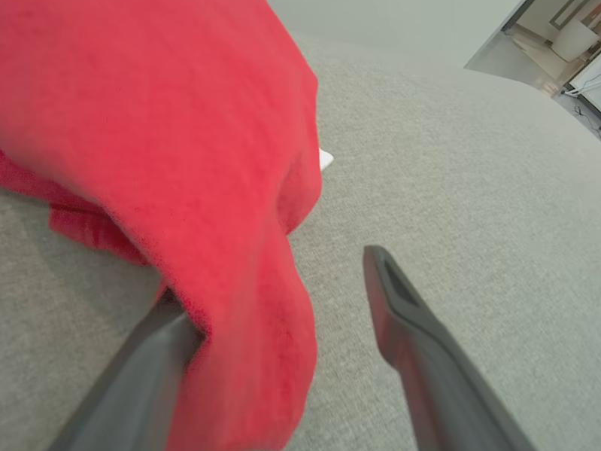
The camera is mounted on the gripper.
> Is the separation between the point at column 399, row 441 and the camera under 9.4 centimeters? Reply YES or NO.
NO
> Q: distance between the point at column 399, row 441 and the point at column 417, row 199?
15.6 centimeters
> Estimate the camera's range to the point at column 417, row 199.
25.8 centimeters
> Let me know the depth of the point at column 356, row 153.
25.6 centimeters
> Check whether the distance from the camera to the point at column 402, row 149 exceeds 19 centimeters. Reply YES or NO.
YES
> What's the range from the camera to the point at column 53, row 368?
11.4 centimeters
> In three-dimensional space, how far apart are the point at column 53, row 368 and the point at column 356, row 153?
20.8 centimeters
